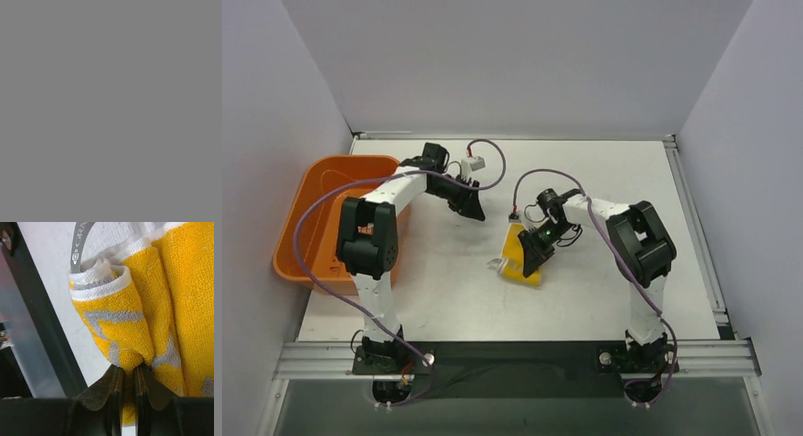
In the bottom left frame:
**Quick one: fingertip distance to the yellow cloth located at (129, 369)? In metres, please. Roughly is fine.**
Around 0.03 m.

